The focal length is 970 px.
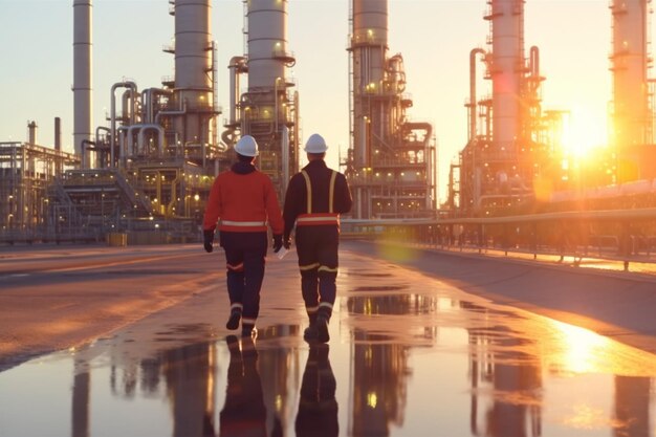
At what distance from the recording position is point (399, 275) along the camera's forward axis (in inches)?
821

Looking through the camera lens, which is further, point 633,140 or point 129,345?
point 633,140

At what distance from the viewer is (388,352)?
756cm

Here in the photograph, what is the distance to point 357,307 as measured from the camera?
1195 centimetres

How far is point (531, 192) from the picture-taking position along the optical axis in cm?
7875

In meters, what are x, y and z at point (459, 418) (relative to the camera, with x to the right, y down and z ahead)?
(0.67, 1.02, 4.95)

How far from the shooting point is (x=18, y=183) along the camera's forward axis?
7256 centimetres

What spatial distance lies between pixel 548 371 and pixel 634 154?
2555 inches

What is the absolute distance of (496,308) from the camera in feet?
40.1

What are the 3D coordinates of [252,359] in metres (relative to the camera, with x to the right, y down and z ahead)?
(-0.56, 1.04, 7.14)

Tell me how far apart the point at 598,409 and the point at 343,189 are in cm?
451

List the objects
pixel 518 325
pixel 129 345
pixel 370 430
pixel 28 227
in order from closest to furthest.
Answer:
pixel 370 430
pixel 129 345
pixel 518 325
pixel 28 227

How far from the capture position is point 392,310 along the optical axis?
11477 mm

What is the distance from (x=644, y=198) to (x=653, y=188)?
90 cm

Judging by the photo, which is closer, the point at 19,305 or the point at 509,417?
the point at 509,417

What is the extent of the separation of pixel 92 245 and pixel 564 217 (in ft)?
164

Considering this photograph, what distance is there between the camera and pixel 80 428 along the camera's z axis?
470 centimetres

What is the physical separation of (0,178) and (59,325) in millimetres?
65665

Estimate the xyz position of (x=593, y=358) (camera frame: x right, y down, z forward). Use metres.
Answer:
(1.99, 1.05, 7.30)

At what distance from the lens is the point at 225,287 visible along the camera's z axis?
52.9 ft

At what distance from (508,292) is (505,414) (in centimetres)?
1074

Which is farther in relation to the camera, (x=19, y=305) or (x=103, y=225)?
(x=103, y=225)

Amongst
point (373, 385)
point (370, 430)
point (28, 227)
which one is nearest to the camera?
point (370, 430)
